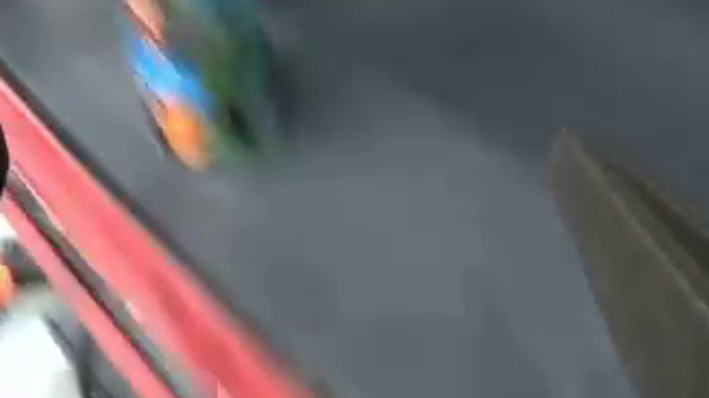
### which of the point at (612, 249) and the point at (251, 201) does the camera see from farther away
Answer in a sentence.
The point at (251, 201) lies farther out.

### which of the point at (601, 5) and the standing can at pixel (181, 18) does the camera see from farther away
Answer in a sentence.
The point at (601, 5) lies farther out.

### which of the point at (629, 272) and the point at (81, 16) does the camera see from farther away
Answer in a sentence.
The point at (81, 16) lies farther out.

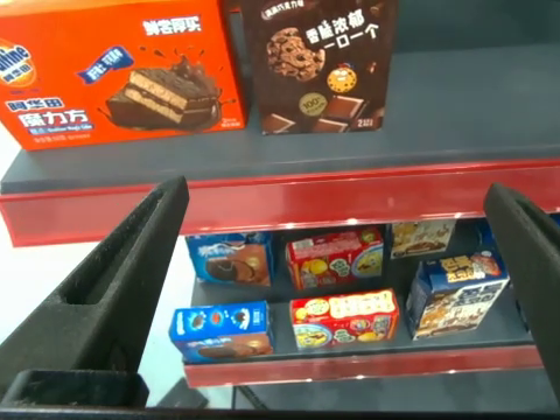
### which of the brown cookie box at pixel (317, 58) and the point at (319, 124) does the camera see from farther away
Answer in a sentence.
The point at (319, 124) lies farther out.

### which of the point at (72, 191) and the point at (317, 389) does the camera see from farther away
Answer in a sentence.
The point at (317, 389) lies farther out.

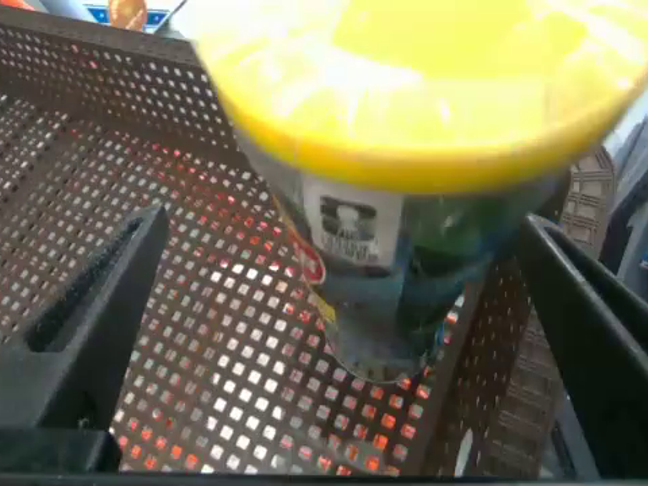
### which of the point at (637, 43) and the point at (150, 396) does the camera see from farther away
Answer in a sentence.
The point at (150, 396) lies farther out.

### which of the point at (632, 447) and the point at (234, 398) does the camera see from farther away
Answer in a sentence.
The point at (234, 398) lies farther out.

